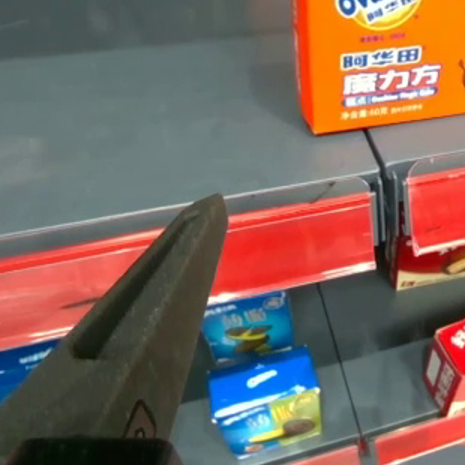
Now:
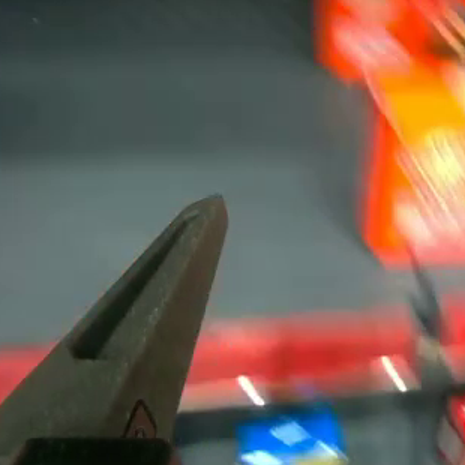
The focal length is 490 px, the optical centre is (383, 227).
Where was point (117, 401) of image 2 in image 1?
on the gripper
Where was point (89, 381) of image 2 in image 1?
on the gripper
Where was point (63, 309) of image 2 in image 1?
out of view
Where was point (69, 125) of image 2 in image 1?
out of view
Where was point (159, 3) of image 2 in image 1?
out of view
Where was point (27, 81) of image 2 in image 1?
out of view
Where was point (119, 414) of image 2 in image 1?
on the gripper
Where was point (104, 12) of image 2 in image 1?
out of view
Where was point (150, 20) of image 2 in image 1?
out of view
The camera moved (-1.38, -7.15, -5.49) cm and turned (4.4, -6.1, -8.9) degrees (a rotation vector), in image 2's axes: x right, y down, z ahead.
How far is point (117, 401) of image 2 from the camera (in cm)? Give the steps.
Match in image 1: it moves with the camera, so can't triangulate
Estimated depth: about 7.0 cm
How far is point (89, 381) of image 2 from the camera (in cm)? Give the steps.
Match in image 1: it moves with the camera, so can't triangulate
Estimated depth: about 7.1 cm
